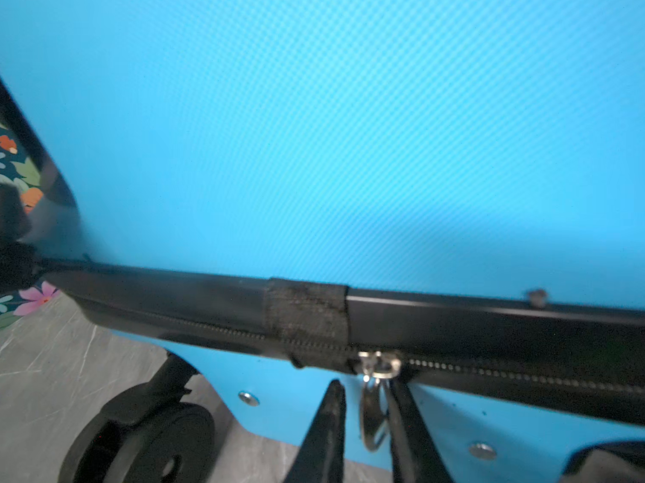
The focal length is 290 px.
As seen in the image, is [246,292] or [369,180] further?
[246,292]

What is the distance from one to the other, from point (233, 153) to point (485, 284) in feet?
0.206

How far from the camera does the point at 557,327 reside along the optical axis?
5.4cm

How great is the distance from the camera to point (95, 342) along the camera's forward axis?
0.340 metres

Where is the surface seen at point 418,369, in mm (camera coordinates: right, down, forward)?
(26, 32, 75)

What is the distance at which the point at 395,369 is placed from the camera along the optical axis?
77 mm

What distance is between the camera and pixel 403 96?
0.160 feet

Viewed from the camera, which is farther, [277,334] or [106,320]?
[106,320]

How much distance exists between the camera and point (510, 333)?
59 mm

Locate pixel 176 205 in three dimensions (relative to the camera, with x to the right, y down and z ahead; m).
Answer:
(-0.039, -0.010, 0.086)

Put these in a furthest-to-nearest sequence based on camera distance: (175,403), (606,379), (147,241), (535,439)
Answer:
1. (175,403)
2. (147,241)
3. (535,439)
4. (606,379)

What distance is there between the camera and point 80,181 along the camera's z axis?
9.7cm

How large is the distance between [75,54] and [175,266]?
0.184ft

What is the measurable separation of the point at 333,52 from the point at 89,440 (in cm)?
19.2

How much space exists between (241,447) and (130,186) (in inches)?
7.15

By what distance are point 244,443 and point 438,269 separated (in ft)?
0.662

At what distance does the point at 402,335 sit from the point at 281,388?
0.223ft

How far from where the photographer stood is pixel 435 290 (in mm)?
64

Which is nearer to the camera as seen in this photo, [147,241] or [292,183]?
[292,183]

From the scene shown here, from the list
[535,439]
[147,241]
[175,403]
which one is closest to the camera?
[535,439]

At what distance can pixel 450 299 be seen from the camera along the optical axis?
6.2 centimetres

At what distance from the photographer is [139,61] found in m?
0.066

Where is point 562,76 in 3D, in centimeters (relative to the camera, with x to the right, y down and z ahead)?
(3.7, -2.4, 3.8)
